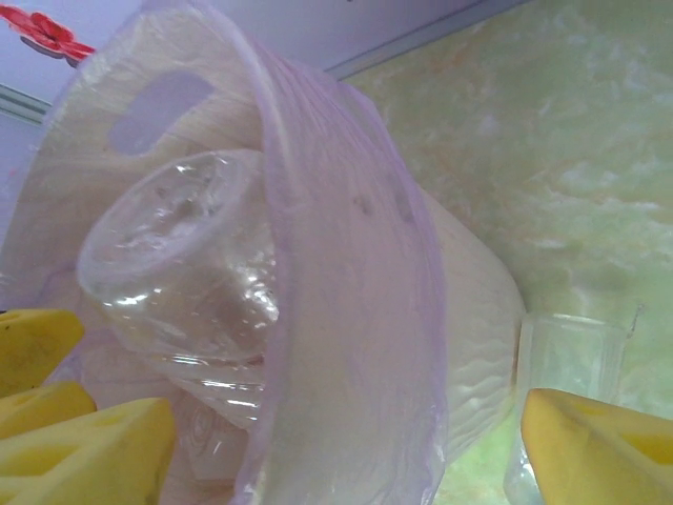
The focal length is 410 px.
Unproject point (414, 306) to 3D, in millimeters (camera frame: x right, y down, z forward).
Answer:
(24, 17, 129)

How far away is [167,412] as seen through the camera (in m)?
0.09

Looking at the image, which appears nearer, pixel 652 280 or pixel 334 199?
pixel 334 199

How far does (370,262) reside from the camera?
0.375 feet

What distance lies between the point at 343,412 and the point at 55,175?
0.809ft

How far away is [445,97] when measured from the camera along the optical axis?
42.2 cm

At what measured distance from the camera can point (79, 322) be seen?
0.21m

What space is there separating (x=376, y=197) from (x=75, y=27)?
0.58 metres

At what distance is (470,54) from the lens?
0.41 metres

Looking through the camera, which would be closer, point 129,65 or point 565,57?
point 129,65

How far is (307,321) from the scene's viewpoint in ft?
0.30

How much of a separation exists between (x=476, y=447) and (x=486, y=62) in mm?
357

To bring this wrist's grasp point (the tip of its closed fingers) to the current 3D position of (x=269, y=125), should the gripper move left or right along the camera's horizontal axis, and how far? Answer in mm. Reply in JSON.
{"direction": "left", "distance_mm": 20}

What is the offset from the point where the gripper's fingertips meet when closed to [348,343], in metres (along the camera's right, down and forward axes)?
(0.000, -0.014, 0.008)

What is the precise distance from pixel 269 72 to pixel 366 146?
0.143ft

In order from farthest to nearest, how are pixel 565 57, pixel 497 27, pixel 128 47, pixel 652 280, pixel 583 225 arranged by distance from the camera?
pixel 497 27
pixel 565 57
pixel 583 225
pixel 652 280
pixel 128 47

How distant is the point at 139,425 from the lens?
8.0 centimetres

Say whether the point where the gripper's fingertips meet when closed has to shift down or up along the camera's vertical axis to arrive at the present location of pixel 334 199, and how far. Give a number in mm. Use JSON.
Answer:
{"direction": "up", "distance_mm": 51}

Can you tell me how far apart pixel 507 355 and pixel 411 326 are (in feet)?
0.54

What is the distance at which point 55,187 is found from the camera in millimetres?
253

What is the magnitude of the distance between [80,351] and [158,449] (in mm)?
220

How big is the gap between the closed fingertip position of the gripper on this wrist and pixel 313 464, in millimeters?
14

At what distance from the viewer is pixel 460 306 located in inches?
7.72

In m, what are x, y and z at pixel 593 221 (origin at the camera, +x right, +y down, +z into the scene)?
(0.200, -0.025, 0.320)

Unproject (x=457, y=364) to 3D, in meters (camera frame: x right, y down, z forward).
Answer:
(0.053, 0.050, 0.184)

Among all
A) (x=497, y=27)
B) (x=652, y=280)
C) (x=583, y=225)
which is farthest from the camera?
(x=497, y=27)

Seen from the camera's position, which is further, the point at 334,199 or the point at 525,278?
the point at 525,278
